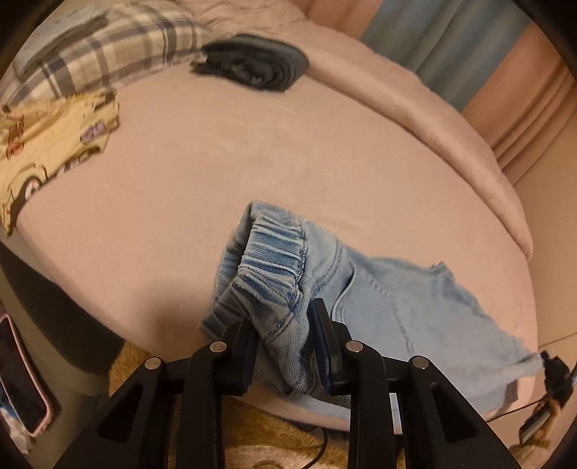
excess range of the surface at (201, 98) relative to the surface at (296, 320)	20 centimetres
the dark roll at pixel (252, 61) range from camera	31 centimetres
nearer of the surface at (380, 209) and the surface at (261, 415)	the surface at (261, 415)
depth excess of the surface at (302, 96) over the surface at (373, 225)	13 centimetres
measured distance the surface at (302, 96) to the dark roll at pixel (252, 61)	14 centimetres
camera-to-bed at pixel (252, 152) distance	27 centimetres
